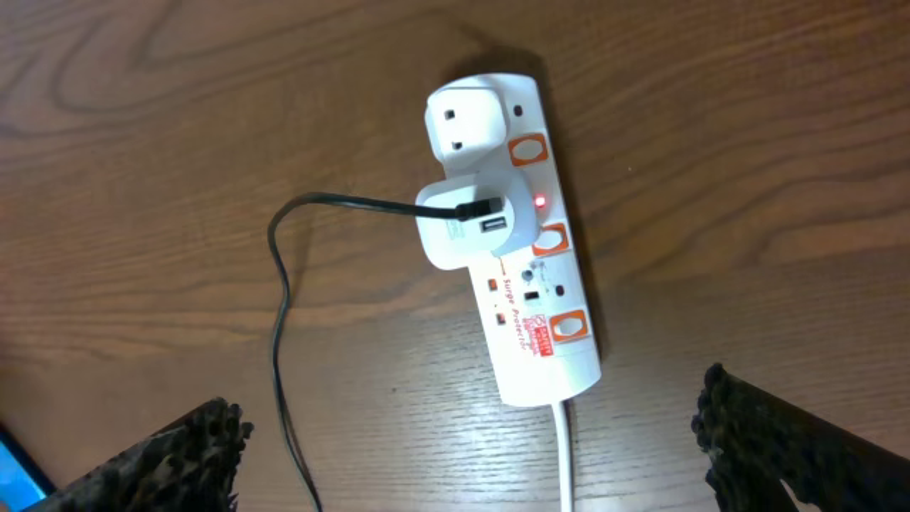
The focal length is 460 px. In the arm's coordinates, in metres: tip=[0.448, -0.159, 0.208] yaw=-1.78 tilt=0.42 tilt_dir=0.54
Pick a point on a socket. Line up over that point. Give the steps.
Socket: pixel (538, 356)
Spot straight below the gripper: (545, 273)
Gap right in the image ≈ -0.003 m
Gap up in the image ≈ -0.053 m
Image right, in the arm's axes = (cos(yaw), sin(yaw)) = (cos(-1.78), sin(-1.78)) = (-0.208, -0.978)
Image up, in the arm's axes = (-sin(yaw), cos(yaw)) = (0.978, -0.208)
Move = gap right * image right + gap up * image up = -0.003 * (-0.208, -0.978) + (-0.053) * (0.978, -0.208) = (-0.051, 0.014) m
Target = tip + move = (0.448, -0.159) + (-0.051, 0.014) = (0.397, -0.145) m
Distance to move = sqrt((-0.051)^2 + 0.014^2) = 0.053 m
Lined up before the move (within 0.02 m)? 0.053 >= 0.02, so no
